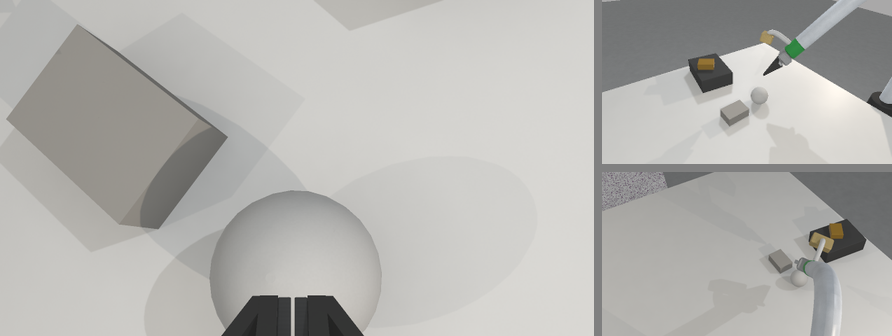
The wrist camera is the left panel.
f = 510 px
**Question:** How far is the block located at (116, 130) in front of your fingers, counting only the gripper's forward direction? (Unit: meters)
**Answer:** Roughly 0.108 meters

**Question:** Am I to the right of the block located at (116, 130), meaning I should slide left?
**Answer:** Yes

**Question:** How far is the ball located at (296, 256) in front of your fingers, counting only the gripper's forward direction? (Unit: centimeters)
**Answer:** Roughly 4.2 centimeters

